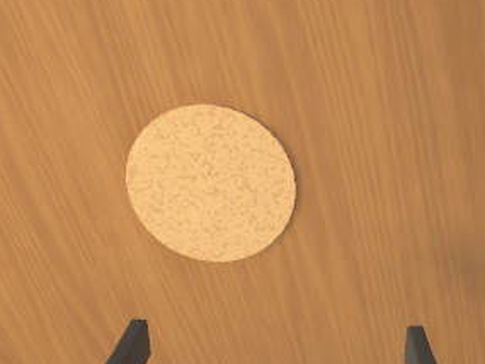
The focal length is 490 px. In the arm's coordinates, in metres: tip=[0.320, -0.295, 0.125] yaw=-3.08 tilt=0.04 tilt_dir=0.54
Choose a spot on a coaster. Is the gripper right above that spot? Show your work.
Coaster: pixel (211, 182)
Going straight down, the gripper lands at: (303, 176)
Offset right in the picture ≈ -0.052 m
Offset up in the picture ≈ -0.005 m
Picture right, in the arm's axes = (cos(yaw), sin(yaw)) = (cos(-3.08), sin(-3.08)) = (-0.998, -0.062)
Picture up, in the arm's axes = (-sin(yaw), cos(yaw)) = (0.062, -0.998)
Move = offset right × picture right + offset up × picture up = -0.052 × (-0.998, -0.062) + (-0.005) × (0.062, -0.998) = (0.052, 0.008) m
Goal = tip + move = (0.320, -0.295) + (0.052, 0.008) = (0.372, -0.287) m
Distance to move = √(0.052² + 0.008²) = 0.053 m
Lined up (within 0.02 m)? 0.053 ≥ 0.02, so no
